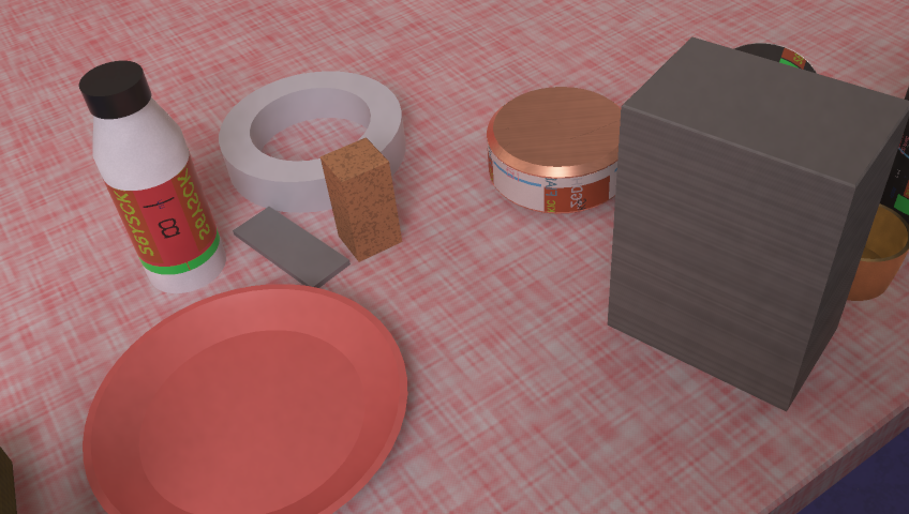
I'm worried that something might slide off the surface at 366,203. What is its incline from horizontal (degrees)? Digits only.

90

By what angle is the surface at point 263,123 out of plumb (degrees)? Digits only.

0

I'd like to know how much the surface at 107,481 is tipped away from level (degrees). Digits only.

36

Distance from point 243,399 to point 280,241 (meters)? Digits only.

0.111

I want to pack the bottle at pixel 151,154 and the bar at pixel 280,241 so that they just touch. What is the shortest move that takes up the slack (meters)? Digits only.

0.010

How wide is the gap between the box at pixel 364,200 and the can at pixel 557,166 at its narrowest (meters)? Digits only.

0.066

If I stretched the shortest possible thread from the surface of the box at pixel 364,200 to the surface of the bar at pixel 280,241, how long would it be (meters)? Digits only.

0.004

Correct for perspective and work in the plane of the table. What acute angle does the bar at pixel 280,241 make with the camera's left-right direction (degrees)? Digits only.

43

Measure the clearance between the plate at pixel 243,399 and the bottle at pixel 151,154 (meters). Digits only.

0.025

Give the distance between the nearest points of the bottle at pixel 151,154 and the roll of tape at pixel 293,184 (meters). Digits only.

0.036

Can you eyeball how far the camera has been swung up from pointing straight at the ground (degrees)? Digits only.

45

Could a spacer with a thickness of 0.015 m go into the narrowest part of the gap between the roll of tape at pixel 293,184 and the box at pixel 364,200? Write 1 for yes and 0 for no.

1

